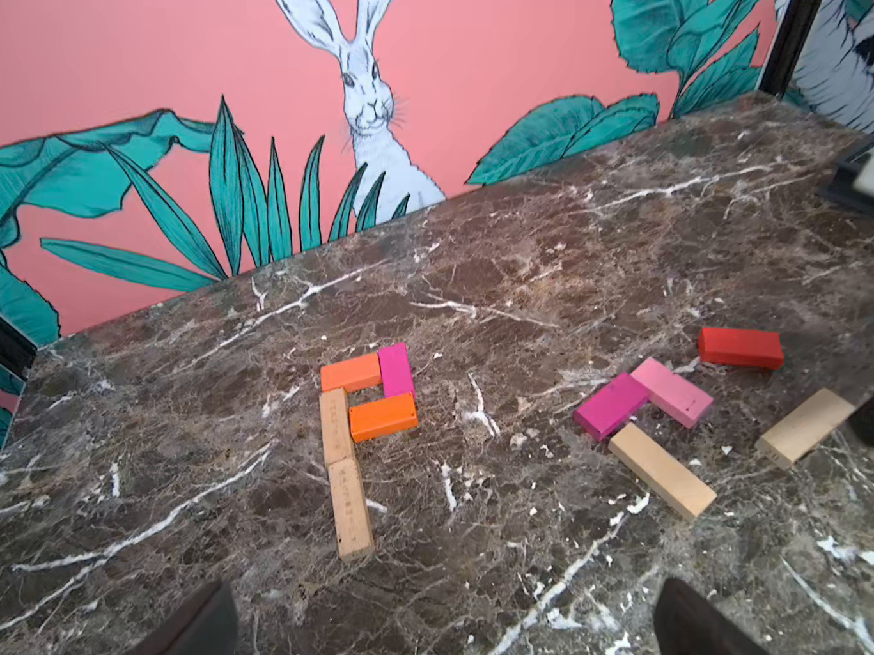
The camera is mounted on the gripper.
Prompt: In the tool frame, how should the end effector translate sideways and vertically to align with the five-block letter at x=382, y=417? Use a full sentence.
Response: Move the gripper 0.053 m to the left and 0.133 m down.

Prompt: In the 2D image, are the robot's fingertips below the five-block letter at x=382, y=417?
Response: Yes.

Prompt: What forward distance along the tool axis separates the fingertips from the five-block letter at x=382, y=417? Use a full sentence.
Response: Only counting the approach direction, the five-block letter at x=382, y=417 is forward of the fingertip plane by 0.263 m.

